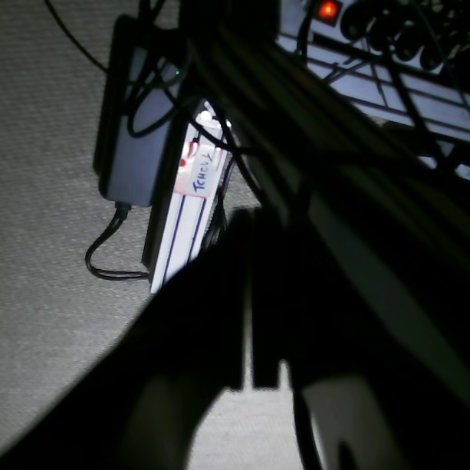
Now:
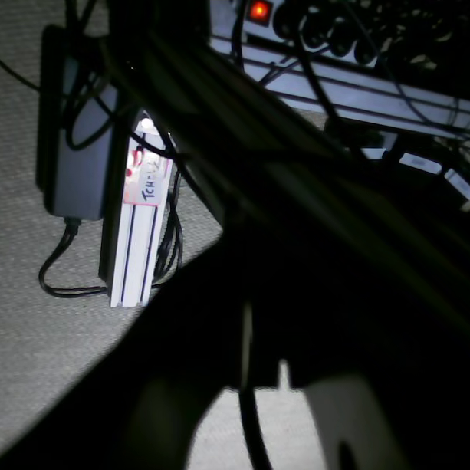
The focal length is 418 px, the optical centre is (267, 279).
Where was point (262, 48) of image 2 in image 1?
[327, 48]
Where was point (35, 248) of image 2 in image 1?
[85, 229]
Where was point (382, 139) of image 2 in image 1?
[438, 148]
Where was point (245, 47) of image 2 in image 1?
[310, 46]
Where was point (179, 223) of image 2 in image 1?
[225, 216]
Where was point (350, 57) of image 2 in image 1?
[415, 62]
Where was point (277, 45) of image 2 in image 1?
[343, 46]
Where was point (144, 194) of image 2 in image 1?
[195, 185]
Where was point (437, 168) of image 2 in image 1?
out of view
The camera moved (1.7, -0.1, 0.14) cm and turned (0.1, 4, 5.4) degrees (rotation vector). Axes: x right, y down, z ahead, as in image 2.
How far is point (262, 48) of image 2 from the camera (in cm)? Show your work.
Same point in image 1: (327, 48)
Lens distortion: small
With the camera's turn undone = (327, 48) rotated by (-0.1, -4, -5.4) degrees = (276, 47)
Shift in x = 276 - 262 = 14 px
Pixels from centre = 276 - 267 = 9 px
Depth = (focal length * move right - pixels from centre * move ahead) / shift = (418 * 1.7 - 9 * 0.14) / 14 = (710.6 - 1.26) / 14 = 709.34 / 14 = 50.7 cm
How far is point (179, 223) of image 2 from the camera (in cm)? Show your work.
Same point in image 1: (225, 216)
Lens distortion: small
With the camera's turn undone = (225, 216) rotated by (-0.1, -4, -5.4) degrees = (190, 222)
Shift in x = 190 - 179 = 11 px
Pixels from centre = 190 - 267 = -77 px
Depth = (focal length * move right - pixels from centre * move ahead) / shift = (418 * 1.7 - (-77) * 0.14) / 11 = (710.6 - (-10.78)) / 11 = 721.38 / 11 = 65.6 cm
